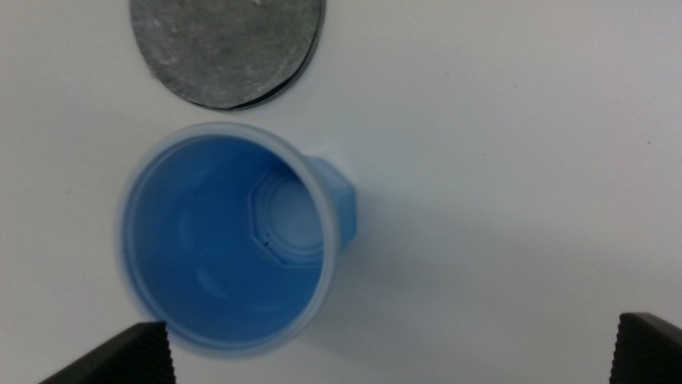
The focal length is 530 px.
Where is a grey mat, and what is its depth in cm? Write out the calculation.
Pixel: (227, 51)
Edges: (142, 55), (312, 55)
Span in pixels = 312 - 142 = 170 px
Real span: about 7.8 cm
Distance = focal length * real span / span in pixels = 530 * 7.8 / 170 = 24.3 cm
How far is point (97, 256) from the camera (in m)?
0.257
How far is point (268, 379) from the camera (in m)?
0.249
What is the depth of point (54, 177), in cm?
25.6
